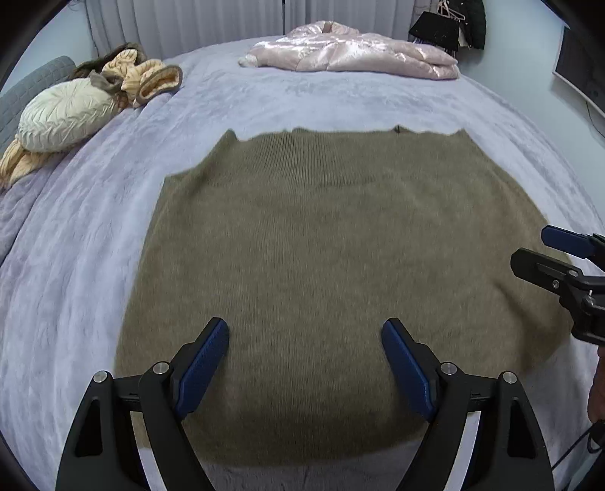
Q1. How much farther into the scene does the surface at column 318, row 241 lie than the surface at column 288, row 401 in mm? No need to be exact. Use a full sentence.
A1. Relative to the surface at column 288, row 401, the surface at column 318, row 241 is further back by 52 millimeters.

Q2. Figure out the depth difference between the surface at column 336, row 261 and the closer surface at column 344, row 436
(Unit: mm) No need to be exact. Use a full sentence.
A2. Compared with the surface at column 344, row 436, the surface at column 336, row 261 is farther from the lens by 53 millimeters.

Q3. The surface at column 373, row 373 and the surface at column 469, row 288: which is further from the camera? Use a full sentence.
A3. Seen from the camera, of the surface at column 373, row 373 and the surface at column 469, row 288 the further one is the surface at column 469, row 288.

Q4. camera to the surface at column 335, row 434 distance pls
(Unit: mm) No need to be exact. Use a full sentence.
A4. From where the picture was taken, the surface at column 335, row 434 is about 93 millimeters away.

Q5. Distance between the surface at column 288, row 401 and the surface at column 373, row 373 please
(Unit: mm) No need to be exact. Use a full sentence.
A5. distance from the surface at column 288, row 401 to the surface at column 373, row 373 is roughly 45 millimeters

